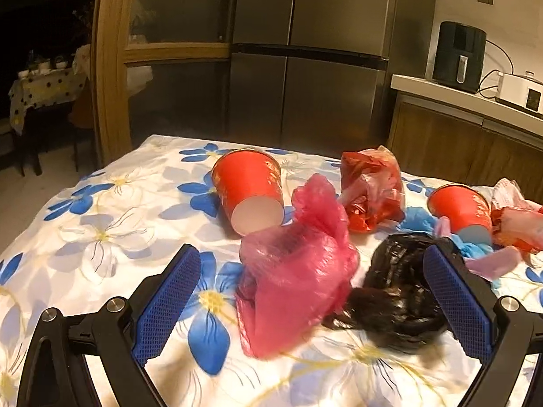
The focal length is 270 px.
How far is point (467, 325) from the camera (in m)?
0.067
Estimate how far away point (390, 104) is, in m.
0.919
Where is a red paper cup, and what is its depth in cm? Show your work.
Pixel: (245, 176)
Edge pixels: (220, 198), (280, 180)
Size in the image = sqrt((280 - 220)**2 + (198 - 180)**2) = 63 px
True size ~ 6.3 cm
Distance from the camera = focal length * true size / size in the image = 270 * 6.3 / 63 = 27.0 cm
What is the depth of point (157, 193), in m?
0.286
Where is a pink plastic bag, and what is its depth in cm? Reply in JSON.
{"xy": [302, 265], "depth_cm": 15.2}
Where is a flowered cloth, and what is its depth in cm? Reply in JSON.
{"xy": [334, 397], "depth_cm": 12.2}
